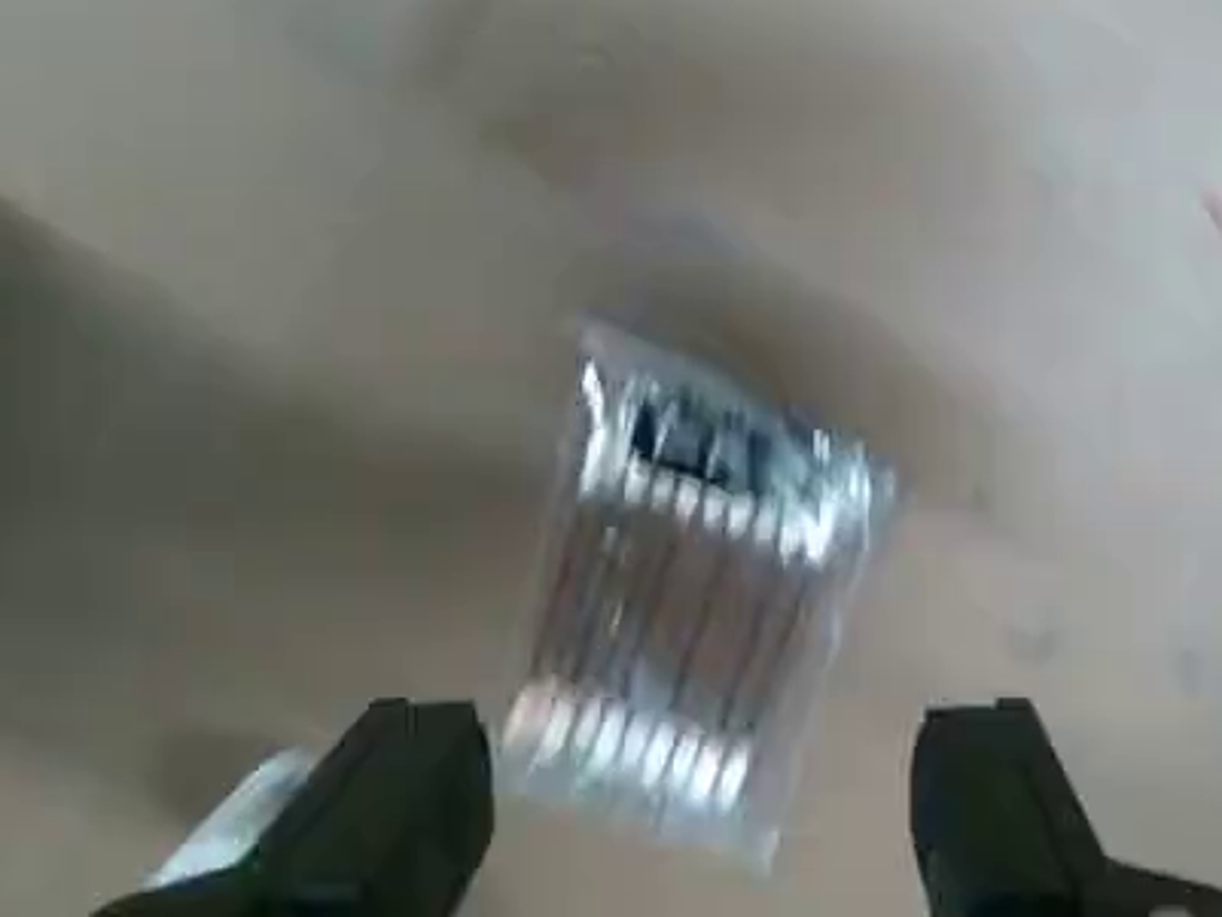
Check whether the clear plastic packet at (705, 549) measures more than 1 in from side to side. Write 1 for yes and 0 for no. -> 1
